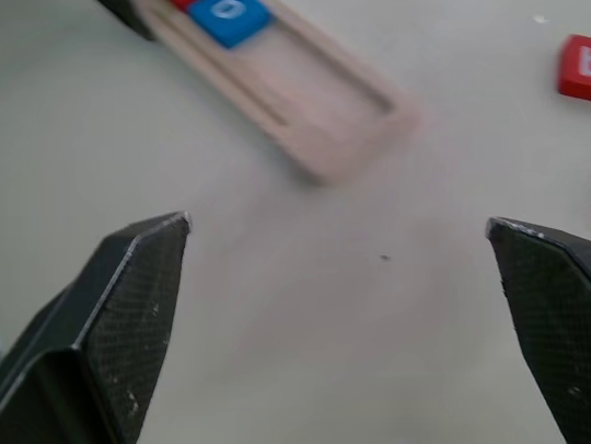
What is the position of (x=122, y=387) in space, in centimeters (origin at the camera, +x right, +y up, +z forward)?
(-2.7, -2.5, 6.6)

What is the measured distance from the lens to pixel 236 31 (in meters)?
0.222

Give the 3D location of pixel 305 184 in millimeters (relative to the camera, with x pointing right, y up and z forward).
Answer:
(4, 16, 186)

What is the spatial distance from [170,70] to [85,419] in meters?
0.196

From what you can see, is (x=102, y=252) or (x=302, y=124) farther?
(x=302, y=124)

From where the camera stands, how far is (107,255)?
7.1cm

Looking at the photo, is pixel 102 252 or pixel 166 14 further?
pixel 166 14

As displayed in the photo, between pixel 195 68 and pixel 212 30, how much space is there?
0.90 inches

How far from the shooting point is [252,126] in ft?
0.661

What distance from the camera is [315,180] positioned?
0.187m

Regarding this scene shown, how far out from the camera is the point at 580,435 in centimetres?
6.9

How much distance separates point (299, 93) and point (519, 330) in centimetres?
15.3

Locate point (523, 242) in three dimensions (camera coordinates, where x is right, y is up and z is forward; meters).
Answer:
(0.046, -0.004, 0.087)

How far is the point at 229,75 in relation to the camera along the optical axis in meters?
0.218

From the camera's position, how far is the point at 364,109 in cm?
20.2

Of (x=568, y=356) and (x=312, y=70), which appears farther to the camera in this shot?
(x=312, y=70)

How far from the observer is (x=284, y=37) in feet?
0.747

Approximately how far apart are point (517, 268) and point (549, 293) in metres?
0.013

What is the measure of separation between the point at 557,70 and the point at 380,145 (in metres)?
0.095

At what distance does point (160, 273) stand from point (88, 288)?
0.019m

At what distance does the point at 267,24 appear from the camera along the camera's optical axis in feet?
0.761
